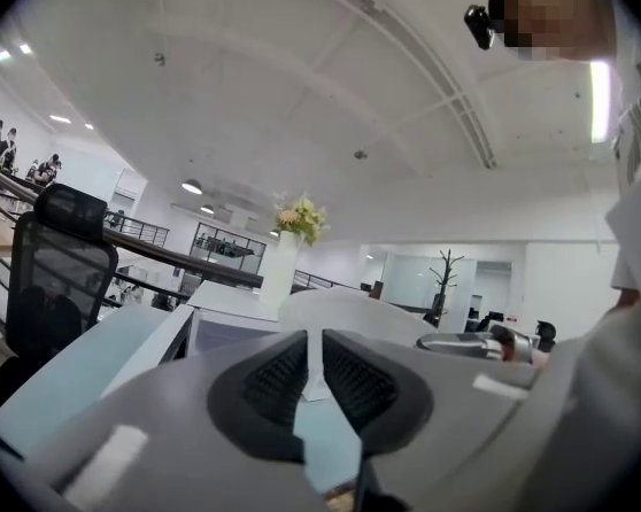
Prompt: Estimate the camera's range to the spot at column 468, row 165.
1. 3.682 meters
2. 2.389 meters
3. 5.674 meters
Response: 2

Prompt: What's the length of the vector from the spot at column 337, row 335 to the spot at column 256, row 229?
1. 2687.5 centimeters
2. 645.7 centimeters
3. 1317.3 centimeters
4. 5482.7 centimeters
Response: 2

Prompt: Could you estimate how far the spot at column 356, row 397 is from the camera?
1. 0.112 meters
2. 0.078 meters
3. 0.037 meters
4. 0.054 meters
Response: 2

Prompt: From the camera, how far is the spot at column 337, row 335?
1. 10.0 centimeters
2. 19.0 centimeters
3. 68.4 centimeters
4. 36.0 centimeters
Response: 1

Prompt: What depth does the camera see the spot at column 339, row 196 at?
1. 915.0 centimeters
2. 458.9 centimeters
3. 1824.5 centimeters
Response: 2

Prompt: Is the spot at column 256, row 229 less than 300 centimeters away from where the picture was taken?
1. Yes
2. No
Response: 2

